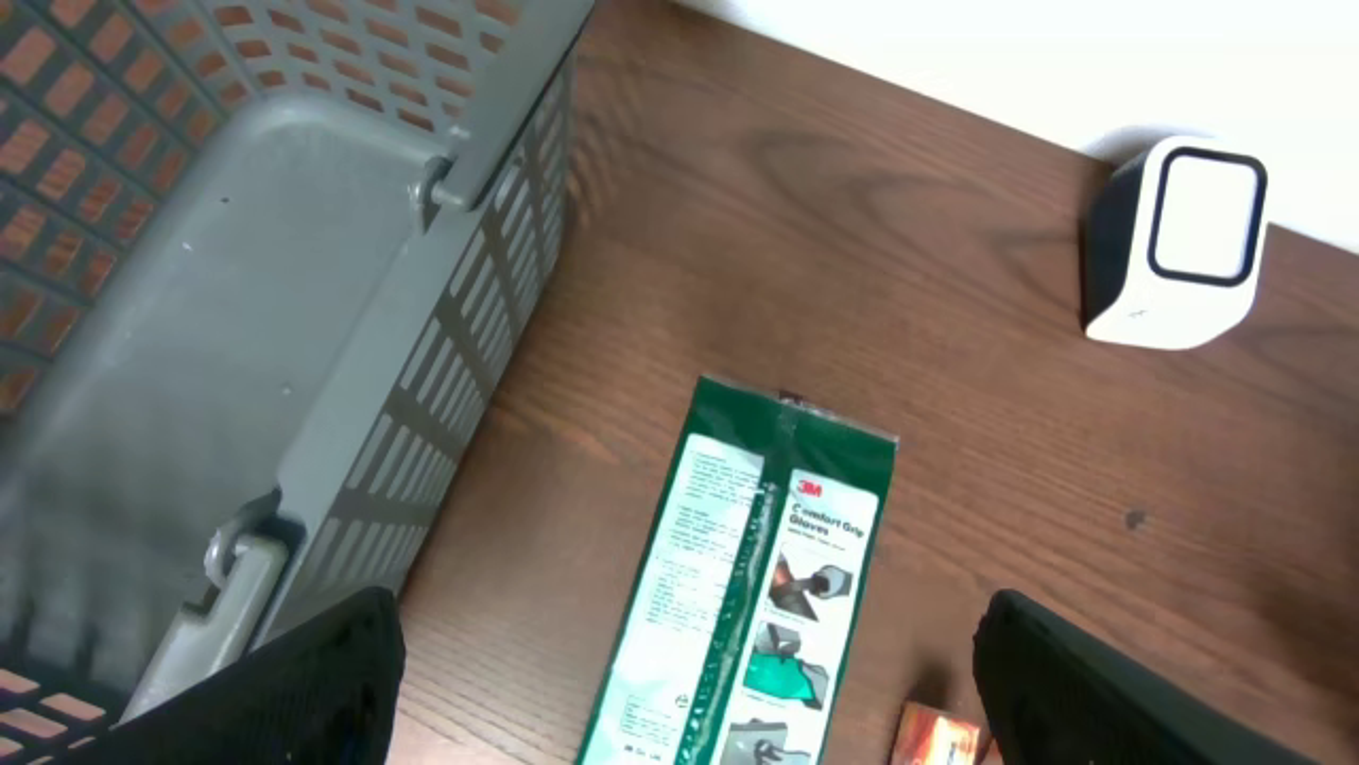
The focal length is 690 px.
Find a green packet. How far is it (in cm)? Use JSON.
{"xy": [725, 672], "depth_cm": 40.4}
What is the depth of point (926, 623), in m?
0.433
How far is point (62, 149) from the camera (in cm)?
34.9
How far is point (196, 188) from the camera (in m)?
0.431
